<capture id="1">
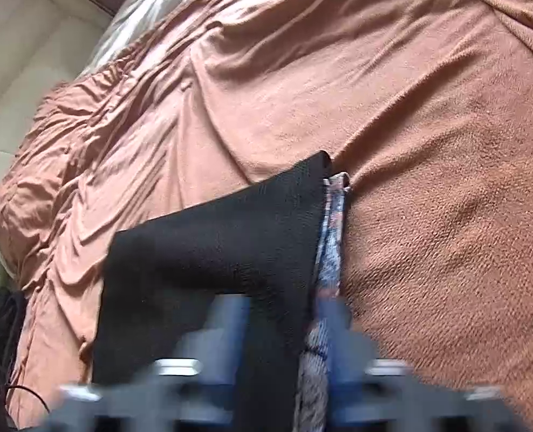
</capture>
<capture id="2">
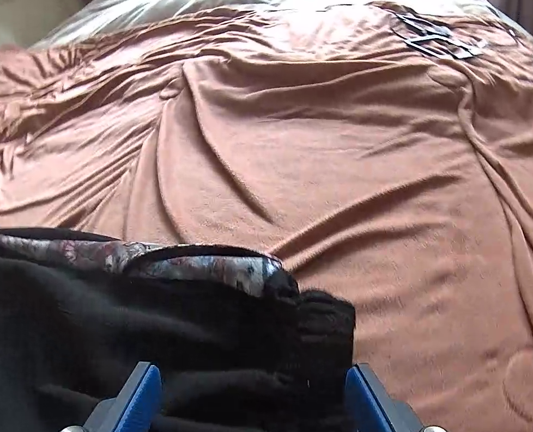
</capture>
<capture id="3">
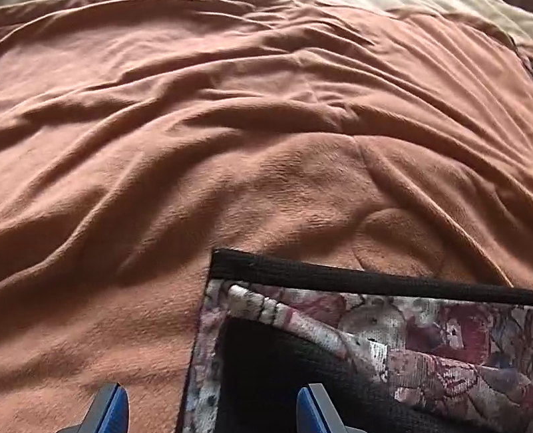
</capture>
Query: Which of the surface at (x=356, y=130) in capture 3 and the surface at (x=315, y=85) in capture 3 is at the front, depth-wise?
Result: The surface at (x=356, y=130) in capture 3
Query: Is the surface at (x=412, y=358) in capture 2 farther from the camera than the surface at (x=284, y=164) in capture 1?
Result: No
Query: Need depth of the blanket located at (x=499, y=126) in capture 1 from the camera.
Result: 140mm
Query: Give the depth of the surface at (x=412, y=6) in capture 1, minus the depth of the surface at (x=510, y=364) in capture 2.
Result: 42mm
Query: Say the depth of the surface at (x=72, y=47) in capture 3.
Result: 361mm
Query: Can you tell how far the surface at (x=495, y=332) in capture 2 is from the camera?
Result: 190mm
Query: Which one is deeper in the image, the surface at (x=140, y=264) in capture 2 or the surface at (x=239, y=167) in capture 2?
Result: The surface at (x=239, y=167) in capture 2
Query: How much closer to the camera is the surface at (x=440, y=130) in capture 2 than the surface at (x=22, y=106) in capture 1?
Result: 752mm
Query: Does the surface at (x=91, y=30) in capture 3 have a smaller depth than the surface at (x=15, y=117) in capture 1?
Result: Yes
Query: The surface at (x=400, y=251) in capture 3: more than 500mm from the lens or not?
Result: No
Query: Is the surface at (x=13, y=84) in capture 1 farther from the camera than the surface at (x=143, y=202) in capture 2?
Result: Yes
